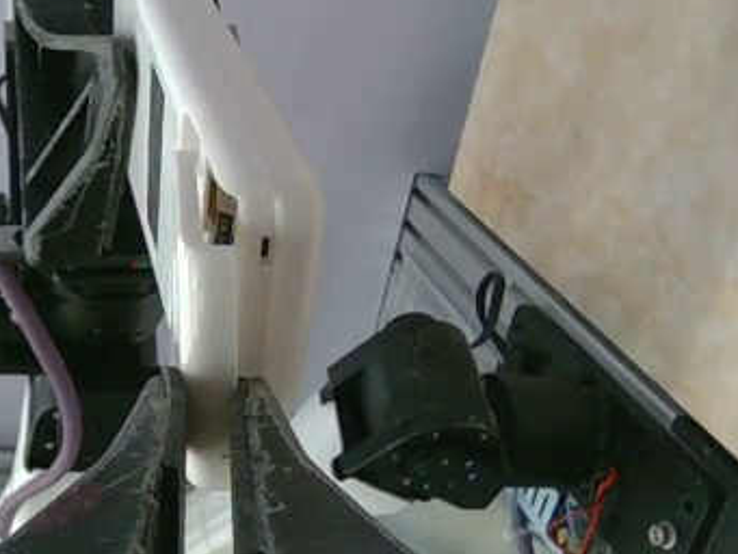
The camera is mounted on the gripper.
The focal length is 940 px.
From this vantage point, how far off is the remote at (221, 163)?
~14.3cm

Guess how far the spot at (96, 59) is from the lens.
~21.8cm

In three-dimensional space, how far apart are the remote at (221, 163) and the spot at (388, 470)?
~34.8cm

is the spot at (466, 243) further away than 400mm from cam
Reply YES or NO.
YES

